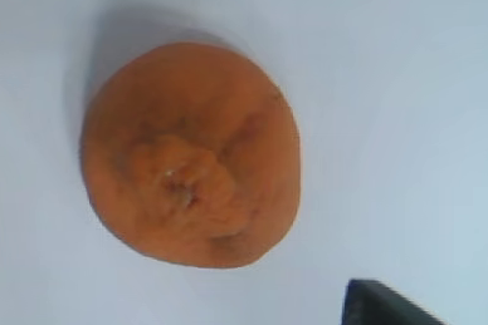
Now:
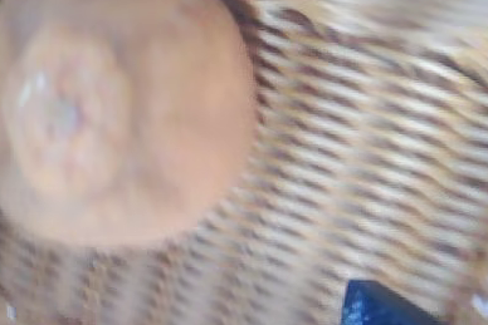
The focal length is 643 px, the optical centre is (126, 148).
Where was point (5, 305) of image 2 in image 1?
out of view
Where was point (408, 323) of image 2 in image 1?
on the gripper
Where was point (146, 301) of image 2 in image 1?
out of view
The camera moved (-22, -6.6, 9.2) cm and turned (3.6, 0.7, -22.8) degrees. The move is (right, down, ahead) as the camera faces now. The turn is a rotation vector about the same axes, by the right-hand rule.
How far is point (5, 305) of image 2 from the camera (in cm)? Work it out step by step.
Match in image 1: out of view, so can't triangulate
Depth ≈ 22.1 cm
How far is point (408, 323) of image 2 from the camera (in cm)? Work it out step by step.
Match in image 1: it moves with the camera, so can't triangulate
Depth ≈ 10.0 cm
